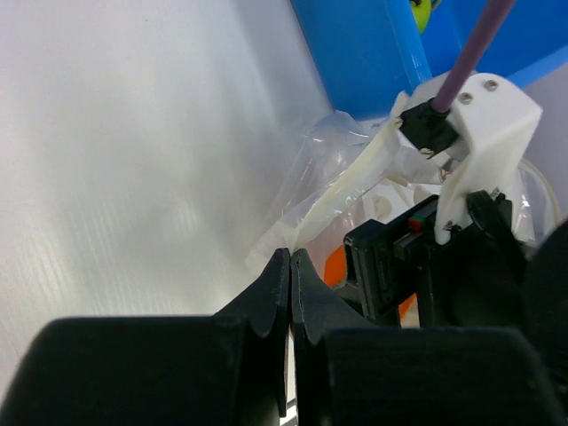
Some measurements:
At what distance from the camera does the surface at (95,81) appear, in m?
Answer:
0.238
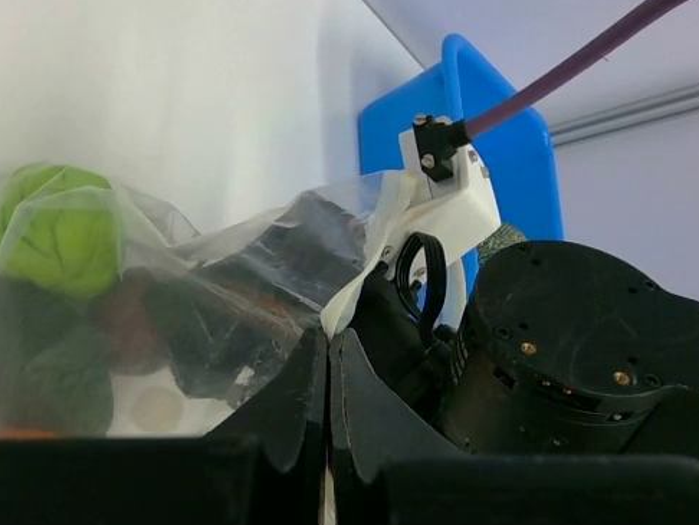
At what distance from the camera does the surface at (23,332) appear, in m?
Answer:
0.284
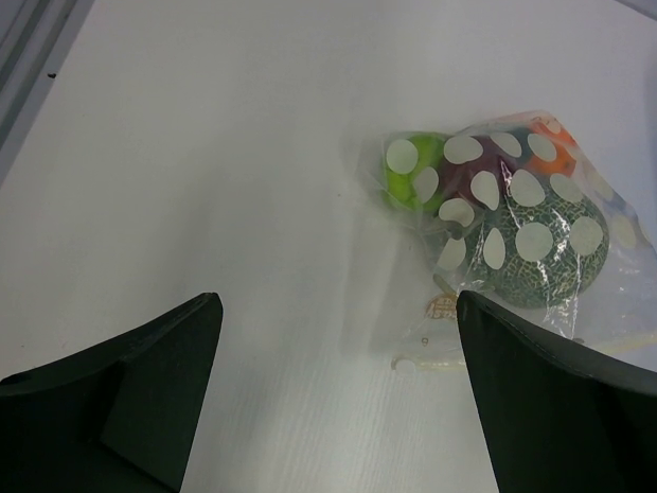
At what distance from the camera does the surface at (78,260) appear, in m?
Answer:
0.335
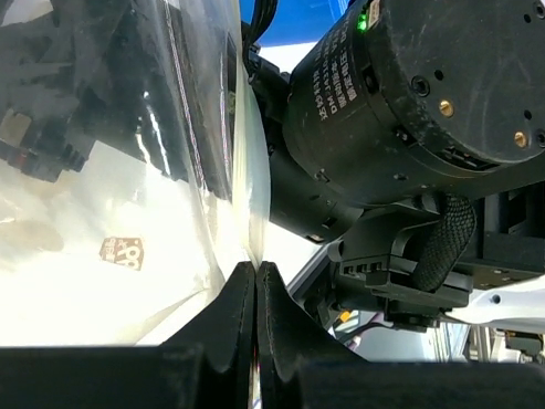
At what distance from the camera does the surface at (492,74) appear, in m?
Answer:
0.121
